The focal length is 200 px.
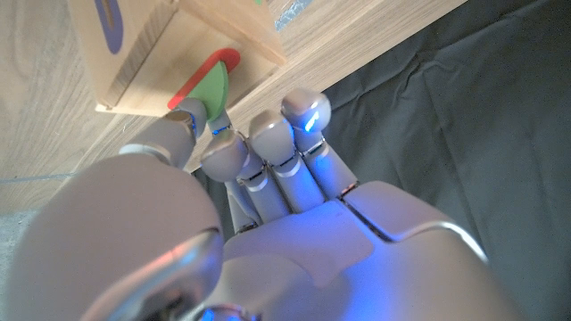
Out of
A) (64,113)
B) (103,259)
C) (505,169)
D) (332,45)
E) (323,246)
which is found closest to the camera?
(103,259)

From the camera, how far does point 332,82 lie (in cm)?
45.2

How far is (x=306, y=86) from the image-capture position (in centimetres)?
41.7

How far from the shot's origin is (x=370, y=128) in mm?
454

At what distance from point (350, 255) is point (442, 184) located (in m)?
0.46

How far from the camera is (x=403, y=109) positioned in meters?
0.42

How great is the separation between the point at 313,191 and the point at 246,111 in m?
0.36

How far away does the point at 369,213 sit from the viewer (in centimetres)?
7.3

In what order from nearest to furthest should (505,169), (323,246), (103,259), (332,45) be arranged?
(103,259)
(323,246)
(332,45)
(505,169)

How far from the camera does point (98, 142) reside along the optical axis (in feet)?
1.05

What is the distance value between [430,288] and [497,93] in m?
0.48

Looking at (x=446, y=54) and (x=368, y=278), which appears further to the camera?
(x=446, y=54)

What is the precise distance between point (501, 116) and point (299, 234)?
1.571ft

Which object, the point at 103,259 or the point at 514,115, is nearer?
the point at 103,259

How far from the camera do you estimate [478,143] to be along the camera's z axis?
1.203 ft

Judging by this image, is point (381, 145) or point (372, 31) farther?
point (381, 145)

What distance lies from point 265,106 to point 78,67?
29.2 centimetres

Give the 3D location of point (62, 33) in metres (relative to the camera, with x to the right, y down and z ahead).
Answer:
(-0.174, -0.097, 0.159)

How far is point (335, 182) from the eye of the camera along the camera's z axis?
95mm

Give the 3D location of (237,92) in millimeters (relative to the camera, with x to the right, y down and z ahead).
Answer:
(-38, -59, 172)

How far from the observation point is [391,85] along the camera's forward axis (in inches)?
16.65

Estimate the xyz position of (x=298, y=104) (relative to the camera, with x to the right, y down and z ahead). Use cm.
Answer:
(0.7, -2.3, 8.2)

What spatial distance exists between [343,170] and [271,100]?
0.34 metres
